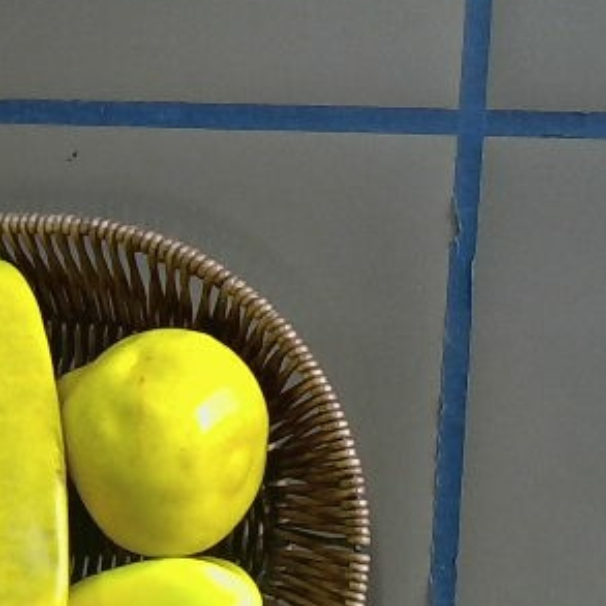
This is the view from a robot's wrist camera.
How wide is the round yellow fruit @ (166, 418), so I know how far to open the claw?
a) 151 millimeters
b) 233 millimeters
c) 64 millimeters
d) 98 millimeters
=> c) 64 millimeters
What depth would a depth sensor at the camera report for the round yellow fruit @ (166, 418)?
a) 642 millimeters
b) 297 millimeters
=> b) 297 millimeters
